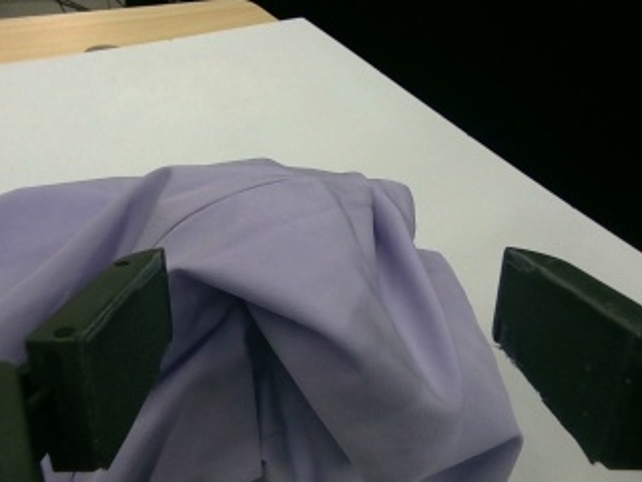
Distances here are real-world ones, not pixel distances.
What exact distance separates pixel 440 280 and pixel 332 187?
81 mm

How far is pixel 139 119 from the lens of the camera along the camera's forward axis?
319 mm

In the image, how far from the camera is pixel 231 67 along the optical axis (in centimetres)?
41.1

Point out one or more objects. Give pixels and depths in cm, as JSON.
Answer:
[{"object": "cloth", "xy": [305, 242], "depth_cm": 11.8}]

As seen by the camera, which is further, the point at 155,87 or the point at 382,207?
the point at 155,87

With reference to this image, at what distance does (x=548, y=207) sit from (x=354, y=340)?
0.389 m

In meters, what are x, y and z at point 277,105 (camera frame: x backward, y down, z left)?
(-0.395, -0.123, 0.040)

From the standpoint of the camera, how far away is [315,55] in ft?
1.598

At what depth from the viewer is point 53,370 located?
0.059m

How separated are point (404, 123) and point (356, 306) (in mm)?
371

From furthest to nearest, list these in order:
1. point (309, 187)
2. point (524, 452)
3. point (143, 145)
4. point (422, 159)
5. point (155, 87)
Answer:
point (422, 159)
point (155, 87)
point (143, 145)
point (524, 452)
point (309, 187)

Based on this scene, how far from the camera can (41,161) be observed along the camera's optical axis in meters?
0.261

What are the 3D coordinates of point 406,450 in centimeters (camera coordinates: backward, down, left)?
(-11.2, 5.4, -2.2)

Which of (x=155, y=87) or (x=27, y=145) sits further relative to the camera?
(x=155, y=87)

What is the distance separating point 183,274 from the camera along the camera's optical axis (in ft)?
0.330

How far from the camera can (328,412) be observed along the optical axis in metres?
0.112

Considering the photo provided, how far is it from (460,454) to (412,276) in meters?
0.060

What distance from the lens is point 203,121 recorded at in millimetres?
342
